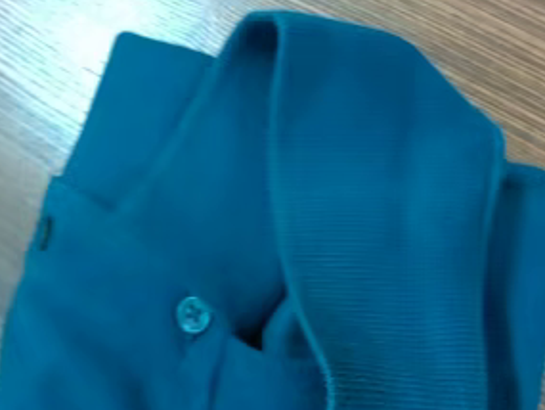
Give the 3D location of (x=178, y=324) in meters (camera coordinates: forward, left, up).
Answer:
(0.183, 0.028, -0.036)

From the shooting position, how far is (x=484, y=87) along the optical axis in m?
0.256

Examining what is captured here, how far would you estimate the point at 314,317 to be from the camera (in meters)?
0.167

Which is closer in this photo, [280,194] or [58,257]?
[280,194]

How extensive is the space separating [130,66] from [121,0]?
94mm

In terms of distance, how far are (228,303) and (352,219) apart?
4.5 cm

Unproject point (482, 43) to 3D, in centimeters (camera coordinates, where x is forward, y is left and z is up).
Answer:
(26.1, -8.7, 6.7)

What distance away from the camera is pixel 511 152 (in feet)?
0.816

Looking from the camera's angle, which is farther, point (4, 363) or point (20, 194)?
point (20, 194)

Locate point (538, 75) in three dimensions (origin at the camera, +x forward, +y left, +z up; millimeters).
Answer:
(255, -107, 52)

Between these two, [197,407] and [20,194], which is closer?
[197,407]

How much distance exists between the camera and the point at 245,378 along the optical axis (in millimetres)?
177

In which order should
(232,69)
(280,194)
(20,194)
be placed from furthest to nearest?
1. (20,194)
2. (232,69)
3. (280,194)

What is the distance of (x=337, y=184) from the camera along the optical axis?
17.1cm

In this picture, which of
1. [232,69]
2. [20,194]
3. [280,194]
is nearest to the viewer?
[280,194]

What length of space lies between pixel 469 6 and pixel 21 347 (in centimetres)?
21.9

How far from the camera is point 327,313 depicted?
167 millimetres

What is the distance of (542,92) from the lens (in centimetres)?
25.3

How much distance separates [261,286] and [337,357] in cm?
3.2

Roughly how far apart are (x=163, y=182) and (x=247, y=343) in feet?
0.180

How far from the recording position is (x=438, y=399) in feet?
0.552

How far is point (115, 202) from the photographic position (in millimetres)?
196

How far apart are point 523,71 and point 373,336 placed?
0.477ft
